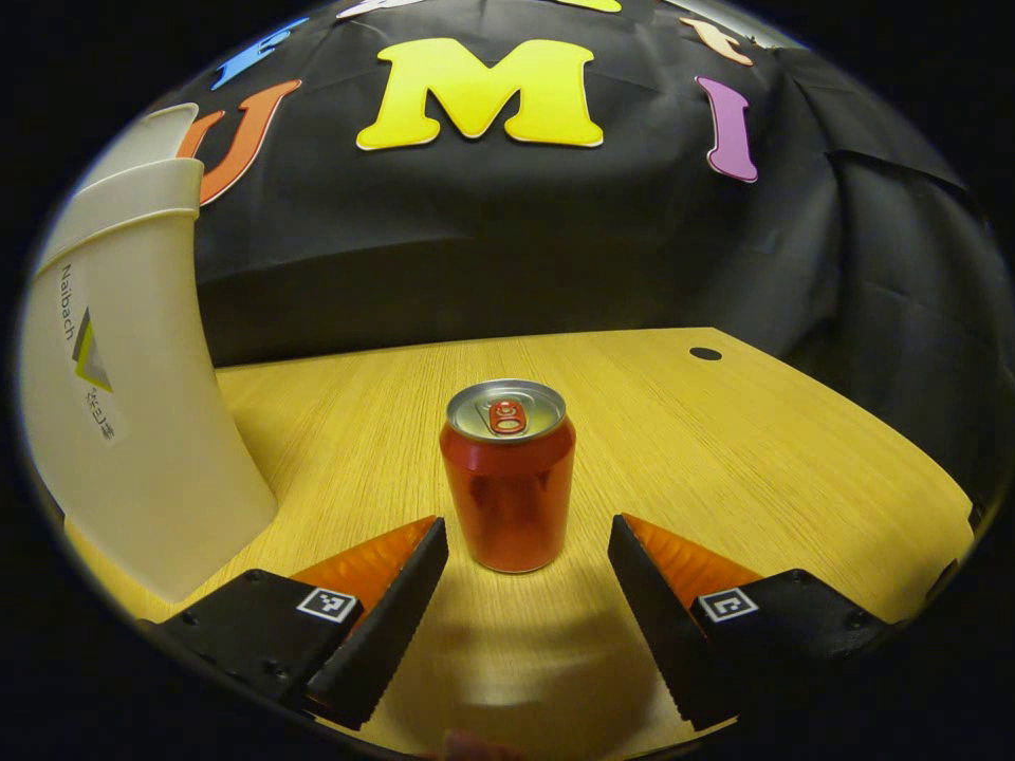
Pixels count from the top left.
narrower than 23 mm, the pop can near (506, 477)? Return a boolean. false
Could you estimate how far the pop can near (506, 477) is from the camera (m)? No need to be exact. around 0.12 m
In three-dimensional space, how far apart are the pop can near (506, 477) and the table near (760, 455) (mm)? around 243 mm
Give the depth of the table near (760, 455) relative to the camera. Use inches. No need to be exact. around 10 in
